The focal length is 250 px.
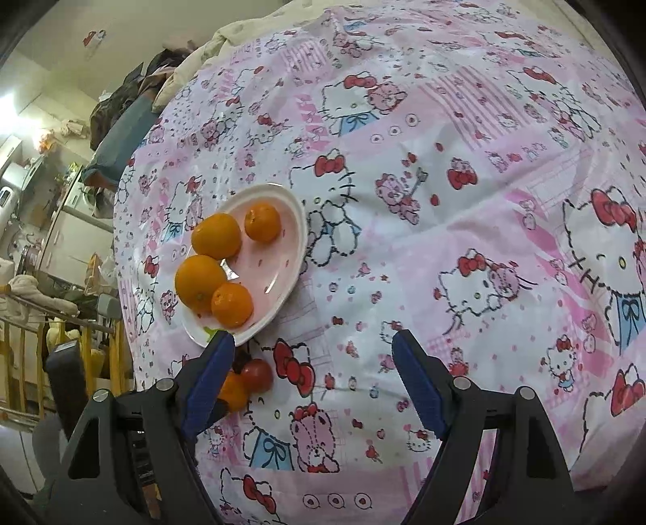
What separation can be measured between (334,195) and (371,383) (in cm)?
16.9

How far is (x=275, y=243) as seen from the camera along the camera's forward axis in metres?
0.268

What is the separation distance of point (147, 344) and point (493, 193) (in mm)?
457

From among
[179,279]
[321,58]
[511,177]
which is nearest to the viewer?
[511,177]

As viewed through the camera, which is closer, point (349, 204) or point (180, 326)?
point (349, 204)

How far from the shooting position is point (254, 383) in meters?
0.206

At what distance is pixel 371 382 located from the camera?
0.523 ft

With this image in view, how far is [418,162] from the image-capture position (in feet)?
0.649

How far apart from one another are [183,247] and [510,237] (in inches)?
15.54

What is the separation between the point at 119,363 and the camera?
1.061m

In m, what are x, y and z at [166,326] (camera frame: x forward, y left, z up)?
(0.306, 0.209, -0.082)

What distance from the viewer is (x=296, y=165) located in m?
0.279

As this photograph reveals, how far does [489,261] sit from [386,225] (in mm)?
93

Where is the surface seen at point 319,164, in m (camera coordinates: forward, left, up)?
(0.263, -0.008, 0.117)

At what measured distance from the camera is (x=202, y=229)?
0.874 ft

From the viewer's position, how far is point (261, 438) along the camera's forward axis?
19.2 cm

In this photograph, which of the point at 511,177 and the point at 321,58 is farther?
the point at 321,58

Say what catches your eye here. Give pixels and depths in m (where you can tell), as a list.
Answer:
- wooden rail [86, 353]
- plate [295, 226]: 0.248 m
- loose mandarin [236, 394]: 0.207 m
- pink Hello Kitty cloth [464, 202]: 0.178 m
